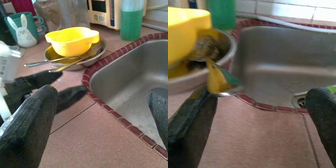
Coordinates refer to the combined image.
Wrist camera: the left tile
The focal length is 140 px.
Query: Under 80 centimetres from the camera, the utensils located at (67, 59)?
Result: yes
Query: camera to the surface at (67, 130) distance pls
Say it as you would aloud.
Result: twenty-one centimetres
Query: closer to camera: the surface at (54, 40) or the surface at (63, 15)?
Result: the surface at (54, 40)
